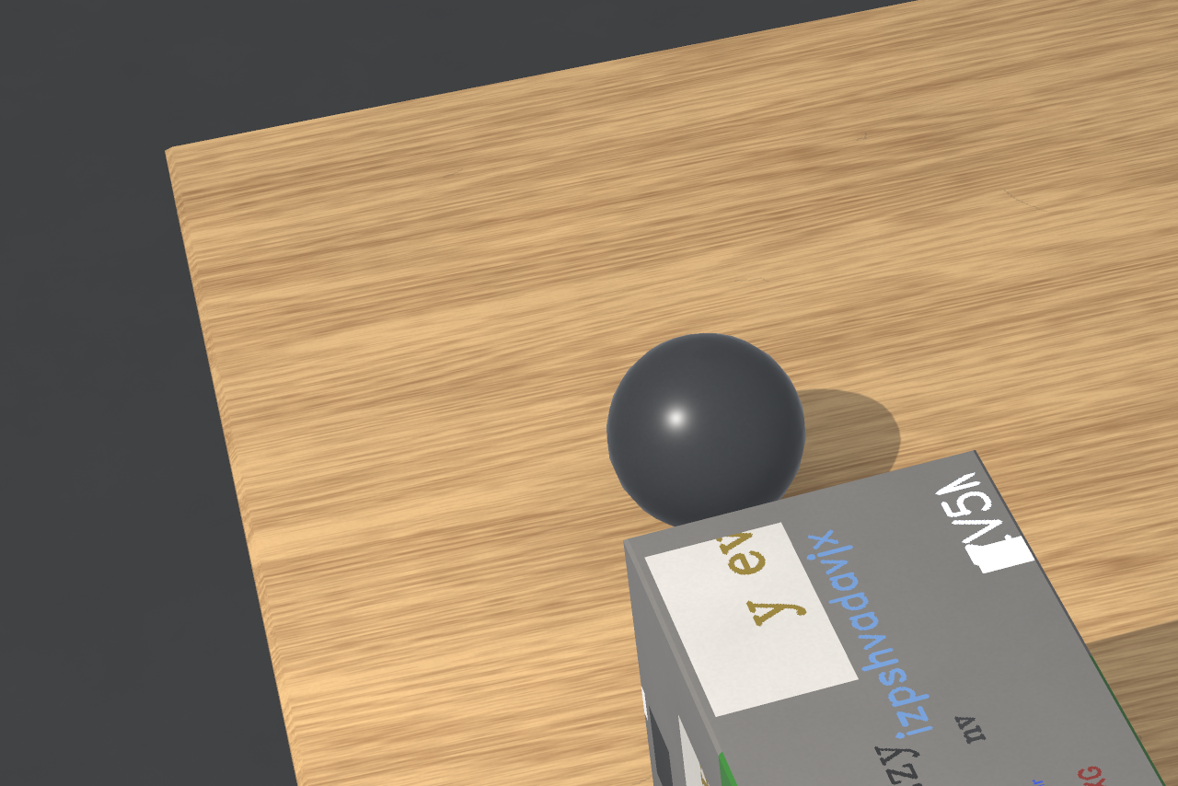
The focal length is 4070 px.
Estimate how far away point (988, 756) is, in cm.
71.3
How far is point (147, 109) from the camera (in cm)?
239.8
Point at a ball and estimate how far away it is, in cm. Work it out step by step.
Pixel: (705, 429)
Endpoints: (609, 449), (799, 400)
Span in the image = √((799 - 609)² + (449 - 400)²) = 196 px
Real span ≈ 4.2 cm
Distance from the camera = focal length · real span / span in the image = 4070 · 4.2 / 196 = 87.2 cm
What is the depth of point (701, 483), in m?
0.857
